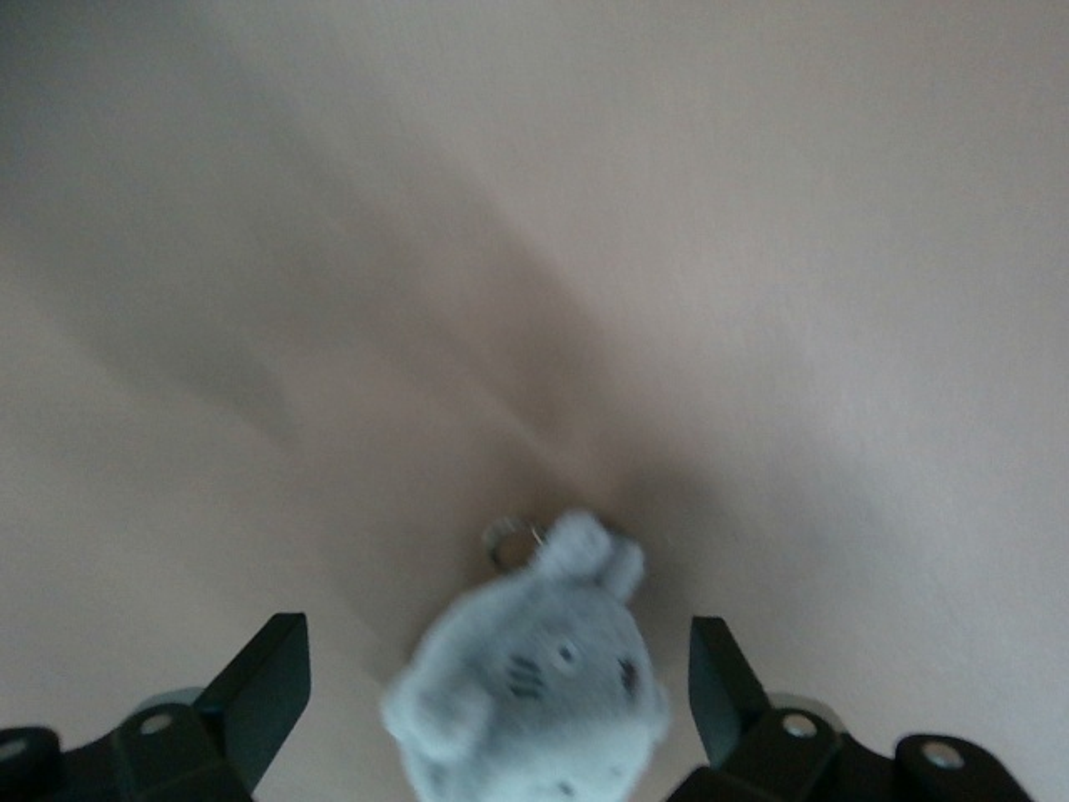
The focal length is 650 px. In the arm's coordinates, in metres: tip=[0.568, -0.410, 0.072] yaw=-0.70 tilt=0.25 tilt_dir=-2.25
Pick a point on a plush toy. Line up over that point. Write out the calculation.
Plush toy: at (528, 697)
Where the gripper would land: (509, 512)
Gap right in the image ≈ 0.006 m
Gap up in the image ≈ -0.027 m
Image right, in the arm's axes = (cos(yaw), sin(yaw)) = (cos(-0.70), sin(-0.70)) = (0.765, -0.644)
Image up, in the arm's axes = (-sin(yaw), cos(yaw)) = (0.644, 0.765)
Move = gap right * image right + gap up * image up = 0.006 * (0.765, -0.644) + (-0.027) * (0.644, 0.765) = (-0.013, -0.025) m
Target = tip + move = (0.568, -0.410) + (-0.013, -0.025) = (0.555, -0.435) m
Distance to move = sqrt((-0.013)^2 + (-0.025)^2) = 0.028 m
Lined up already (within 0.02 m)? 0.028 >= 0.02, so no
